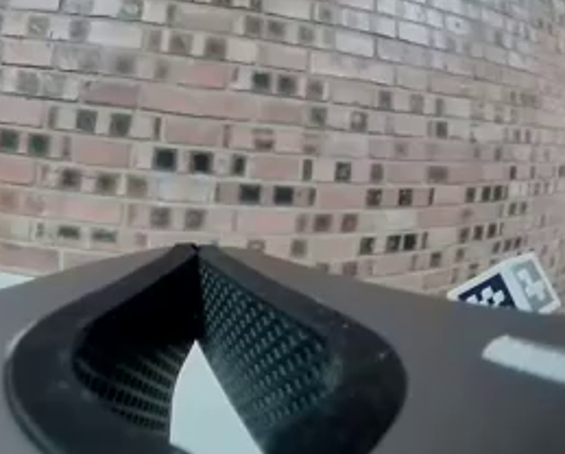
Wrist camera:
Is the surface at (323, 132) nearer the camera than the surface at (284, 289), or is it the reverse? Tell me briefly.
=> The surface at (284, 289) sits closer.
Is the surface at (201, 164) nearer the camera than the surface at (350, 206), or is it the reverse? Tell me briefly.
=> The surface at (201, 164) sits closer.
Is the surface at (112, 25) nearer the camera than the surface at (304, 99), or is it the reverse? Tell me briefly.
=> The surface at (112, 25) sits closer.
How far is the surface at (201, 158) from me, looking through this camera? Tell me briefly.
=> About 25.5 inches from the camera.
Can you estimate how far the surface at (112, 25) is from the surface at (201, 158)? Tell me briefly.
=> They're about 13.1 inches apart.
